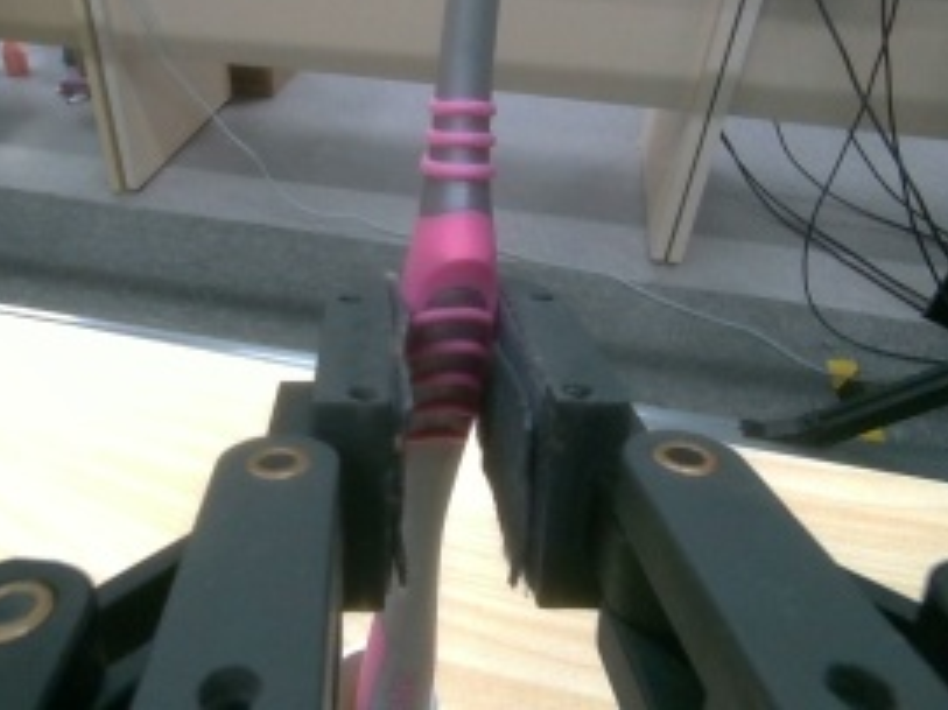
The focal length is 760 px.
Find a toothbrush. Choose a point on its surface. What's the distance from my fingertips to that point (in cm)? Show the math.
Where the fingertips would meet: at (430, 335), depth ≈ 11.2 cm
Toothbrush: at (449, 285), depth ≈ 9.5 cm
Forward = object depth − fingertip depth = 9.5 − 11.2 = -1.7 cm
Right of the fingertips ≈ 0.1 cm
Down from the fingertips ≈ -0.7 cm
Straight-line distance = √(forward² + right² + down²) = √((-1.7)² + 0.1² + (-0.7)²) = 1.8 cm
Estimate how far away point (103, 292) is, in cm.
146.6
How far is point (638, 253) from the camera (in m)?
1.608
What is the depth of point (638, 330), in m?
1.410
